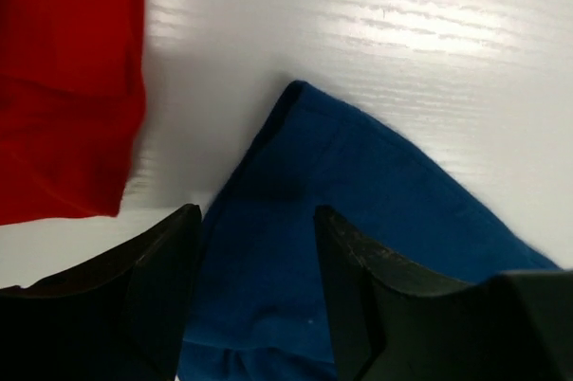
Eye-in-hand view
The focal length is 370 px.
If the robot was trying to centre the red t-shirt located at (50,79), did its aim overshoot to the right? yes
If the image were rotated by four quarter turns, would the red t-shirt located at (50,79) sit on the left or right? left
